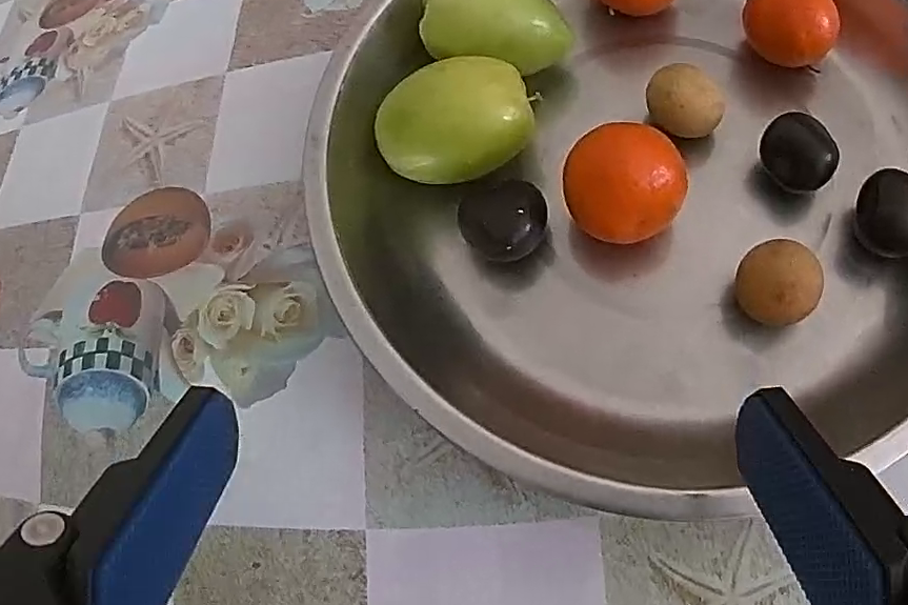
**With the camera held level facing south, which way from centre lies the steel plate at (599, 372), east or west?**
west

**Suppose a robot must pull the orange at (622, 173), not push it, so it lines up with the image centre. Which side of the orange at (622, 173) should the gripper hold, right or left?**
left

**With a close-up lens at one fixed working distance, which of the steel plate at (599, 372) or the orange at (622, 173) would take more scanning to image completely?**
the steel plate

